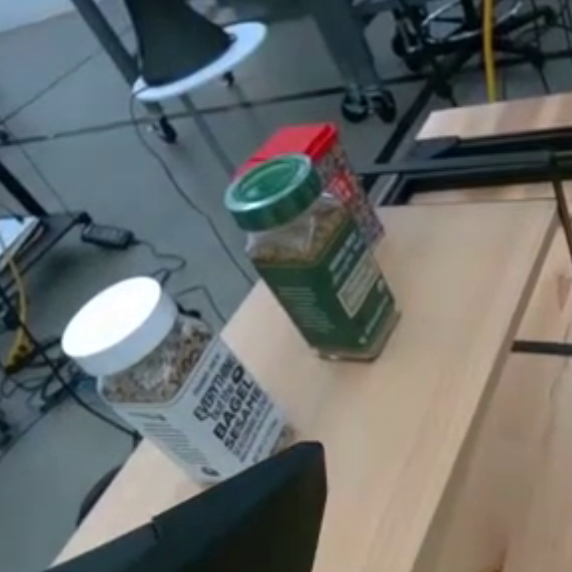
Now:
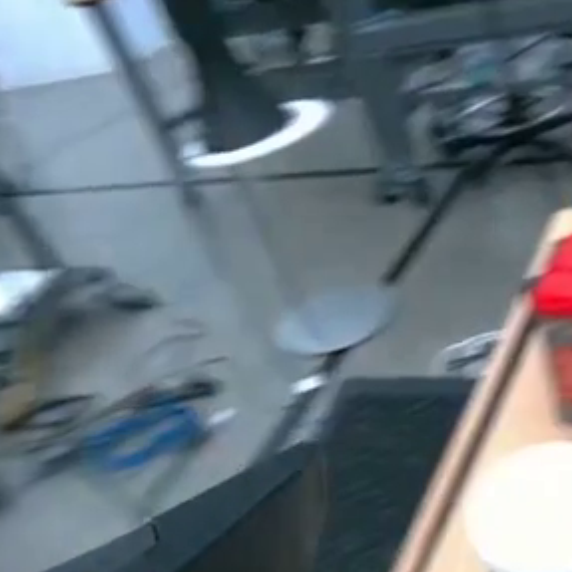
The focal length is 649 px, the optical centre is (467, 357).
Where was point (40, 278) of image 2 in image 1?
[23, 226]
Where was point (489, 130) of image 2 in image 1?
[448, 37]
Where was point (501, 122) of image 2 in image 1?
[459, 28]
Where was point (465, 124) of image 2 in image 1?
[426, 33]
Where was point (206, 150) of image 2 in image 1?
[146, 84]
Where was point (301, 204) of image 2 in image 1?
[272, 130]
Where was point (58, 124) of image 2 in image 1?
[31, 68]
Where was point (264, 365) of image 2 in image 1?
[239, 291]
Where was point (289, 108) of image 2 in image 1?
[230, 33]
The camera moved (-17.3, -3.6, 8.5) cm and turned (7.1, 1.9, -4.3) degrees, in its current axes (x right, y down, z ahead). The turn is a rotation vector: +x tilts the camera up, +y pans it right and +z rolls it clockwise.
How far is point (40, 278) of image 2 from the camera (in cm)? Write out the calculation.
In image 1: (23, 226)
Lens distortion: too large to triangulate
Estimated depth ≈ 248.7 cm
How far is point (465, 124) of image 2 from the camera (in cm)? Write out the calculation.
In image 1: (426, 33)
Lens distortion: small
With the camera's turn undone = (426, 33) rotated by (-7.1, -1.9, 4.3) degrees = (427, 125)
Disparity in x = 427 - 465 = -38 px
Pixels from centre = 427 - 467 = -40 px
Depth = (focal length × move right - pixels from centre × move ahead) / disparity = (649 × (-17.3) - (-40) × 8.5) / (-38) = (-11227.7 - (-340)) / (-38) = -10887.7 / (-38) = 286.5 cm
